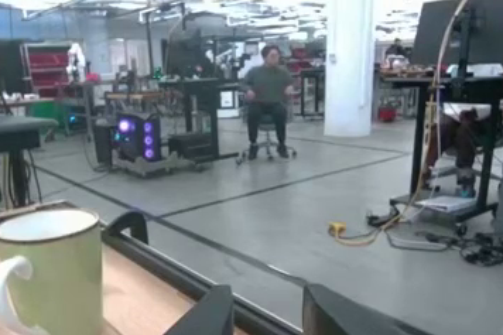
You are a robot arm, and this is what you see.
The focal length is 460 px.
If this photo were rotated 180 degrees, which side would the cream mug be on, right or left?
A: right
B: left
A
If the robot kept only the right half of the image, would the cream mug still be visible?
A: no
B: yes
A
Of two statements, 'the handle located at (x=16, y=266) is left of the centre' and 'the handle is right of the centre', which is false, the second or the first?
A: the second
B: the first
A
